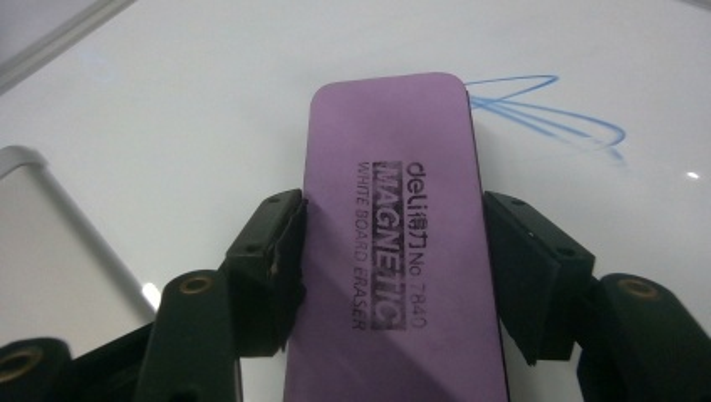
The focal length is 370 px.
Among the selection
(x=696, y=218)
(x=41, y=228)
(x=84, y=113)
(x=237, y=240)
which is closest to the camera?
(x=237, y=240)

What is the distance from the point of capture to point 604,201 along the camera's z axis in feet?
0.410

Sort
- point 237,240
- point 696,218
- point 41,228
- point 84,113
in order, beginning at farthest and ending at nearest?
point 84,113 > point 41,228 > point 696,218 > point 237,240

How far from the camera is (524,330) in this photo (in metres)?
0.075

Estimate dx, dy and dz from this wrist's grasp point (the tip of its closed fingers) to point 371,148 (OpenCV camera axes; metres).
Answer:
(-0.004, -0.022, -0.016)

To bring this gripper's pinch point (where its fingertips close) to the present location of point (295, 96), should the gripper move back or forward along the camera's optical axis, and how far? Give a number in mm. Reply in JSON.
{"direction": "forward", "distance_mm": 47}

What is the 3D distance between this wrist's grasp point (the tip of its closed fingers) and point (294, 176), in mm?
48

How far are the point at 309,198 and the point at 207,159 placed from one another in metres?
0.077

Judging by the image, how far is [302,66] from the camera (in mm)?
166

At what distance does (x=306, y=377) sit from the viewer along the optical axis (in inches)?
3.10

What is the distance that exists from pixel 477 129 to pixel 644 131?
0.197ft

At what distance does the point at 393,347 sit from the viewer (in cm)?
7.8

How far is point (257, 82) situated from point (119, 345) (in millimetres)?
131

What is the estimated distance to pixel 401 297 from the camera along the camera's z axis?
81mm

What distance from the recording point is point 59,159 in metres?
0.161

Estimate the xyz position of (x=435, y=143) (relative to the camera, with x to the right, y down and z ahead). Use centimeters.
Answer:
(2.1, -1.5, 9.4)

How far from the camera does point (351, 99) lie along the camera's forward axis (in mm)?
103

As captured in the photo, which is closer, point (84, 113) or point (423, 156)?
point (423, 156)

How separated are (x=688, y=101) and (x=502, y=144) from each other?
72mm

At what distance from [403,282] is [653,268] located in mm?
90

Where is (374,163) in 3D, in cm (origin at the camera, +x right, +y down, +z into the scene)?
(0.5, -1.0, 9.4)

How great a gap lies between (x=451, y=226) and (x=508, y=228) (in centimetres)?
1.3

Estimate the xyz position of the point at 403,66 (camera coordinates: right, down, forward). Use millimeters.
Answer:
(22, -60, 159)

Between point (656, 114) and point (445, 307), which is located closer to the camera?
point (445, 307)

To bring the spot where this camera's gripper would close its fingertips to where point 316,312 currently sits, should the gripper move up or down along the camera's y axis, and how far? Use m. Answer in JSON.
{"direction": "down", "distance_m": 0.017}

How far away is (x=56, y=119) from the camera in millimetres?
171

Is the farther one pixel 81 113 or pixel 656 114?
pixel 81 113
